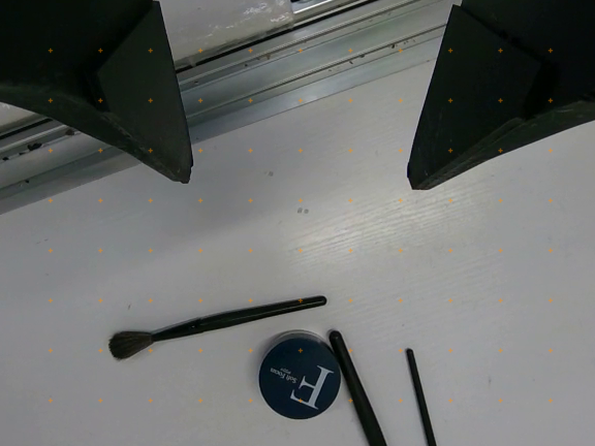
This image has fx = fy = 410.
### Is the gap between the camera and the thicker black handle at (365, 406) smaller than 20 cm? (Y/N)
N.

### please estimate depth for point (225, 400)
33.3 cm.

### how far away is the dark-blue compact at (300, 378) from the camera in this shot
31.0 cm.

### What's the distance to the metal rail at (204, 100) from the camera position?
33.6 cm.

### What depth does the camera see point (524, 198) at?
34.3 cm.

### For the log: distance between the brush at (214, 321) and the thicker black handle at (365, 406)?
14.1 cm.

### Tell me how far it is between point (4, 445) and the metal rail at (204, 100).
33.1 cm.

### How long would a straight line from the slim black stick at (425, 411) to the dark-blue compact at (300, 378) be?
11.3 cm.

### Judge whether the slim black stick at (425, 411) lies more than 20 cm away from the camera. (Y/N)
Y.

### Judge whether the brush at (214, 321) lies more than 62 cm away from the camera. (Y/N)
N.

